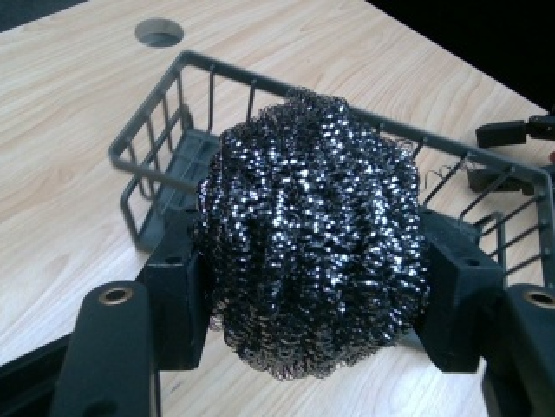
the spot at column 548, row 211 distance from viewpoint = 219 millimetres.
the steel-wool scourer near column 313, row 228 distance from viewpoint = 67 millimetres.
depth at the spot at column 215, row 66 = 226 millimetres.
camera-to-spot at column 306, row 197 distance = 69 millimetres.
